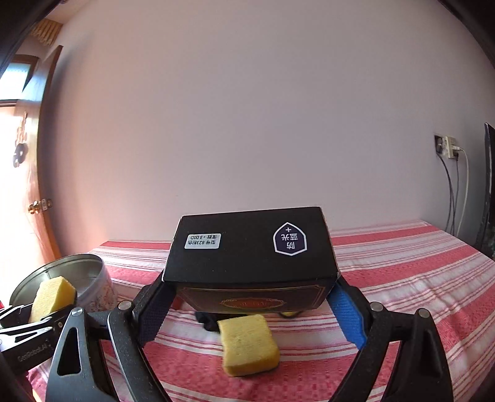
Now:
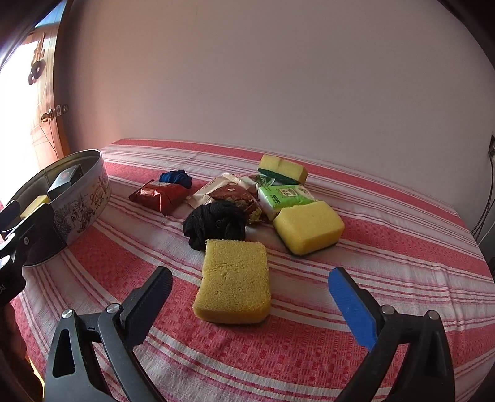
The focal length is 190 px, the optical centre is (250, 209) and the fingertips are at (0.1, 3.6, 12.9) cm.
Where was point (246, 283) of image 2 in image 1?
[256, 342]
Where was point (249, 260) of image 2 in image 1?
[254, 327]
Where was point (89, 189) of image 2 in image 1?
[102, 291]
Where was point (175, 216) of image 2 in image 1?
[184, 309]
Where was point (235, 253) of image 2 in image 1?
[242, 325]
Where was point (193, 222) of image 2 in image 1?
[202, 311]
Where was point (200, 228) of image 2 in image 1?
[211, 314]
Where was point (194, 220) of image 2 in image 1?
[202, 310]
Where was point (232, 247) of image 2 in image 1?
[238, 322]
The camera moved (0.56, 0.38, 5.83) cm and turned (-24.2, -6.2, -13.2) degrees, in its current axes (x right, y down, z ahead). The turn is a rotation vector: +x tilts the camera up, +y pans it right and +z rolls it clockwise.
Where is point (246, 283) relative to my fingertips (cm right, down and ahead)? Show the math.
In image 1: (256, 342)
Lens distortion: too large to triangulate
Estimated depth: about 12.0 cm
Right of the camera: about -0.2 cm
Down from the camera: about 5.0 cm
Offset = (right, down, depth) - fingertips = (-0.2, 5.0, 12.0) - (0.1, 3.6, 12.9) = (-0.3, 1.4, -0.9) cm
Between the fingers? maybe
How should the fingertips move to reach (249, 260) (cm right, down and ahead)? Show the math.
In image 1: (254, 327)
Lens distortion: too large to triangulate
Estimated depth: about 13.7 cm
Right of the camera = (x - centre x) * depth / focal length = (249 - 250) * 13.7 / 190 = -0.1 cm
Down from the camera = (y - centre y) * depth / focal length = (260 - 209) * 13.7 / 190 = 3.7 cm
Offset = (right, down, depth) - fingertips = (-0.1, 3.7, 13.7) - (0.1, 3.6, 12.9) = (-0.2, 0.1, 0.8) cm
Between the fingers? maybe
